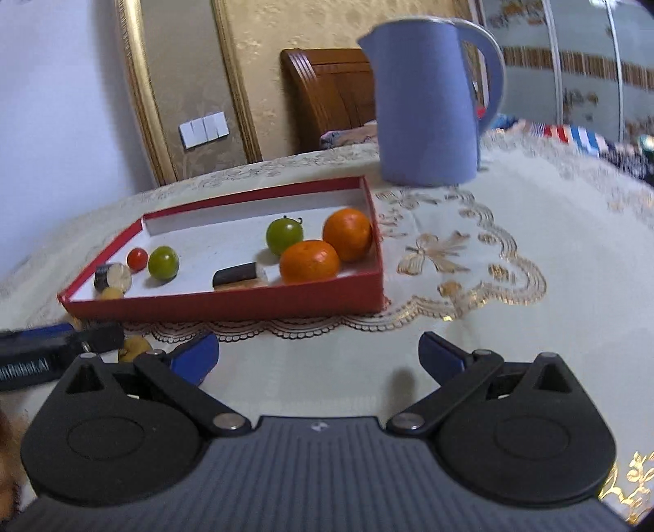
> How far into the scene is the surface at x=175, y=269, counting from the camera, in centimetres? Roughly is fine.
about 28 cm
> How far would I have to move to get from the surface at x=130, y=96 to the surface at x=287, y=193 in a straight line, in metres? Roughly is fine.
about 0.83 m
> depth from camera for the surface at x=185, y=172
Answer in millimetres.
about 961 mm
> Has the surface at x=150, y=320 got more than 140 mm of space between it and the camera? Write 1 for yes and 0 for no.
1
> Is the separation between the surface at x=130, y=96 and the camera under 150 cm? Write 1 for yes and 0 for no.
1
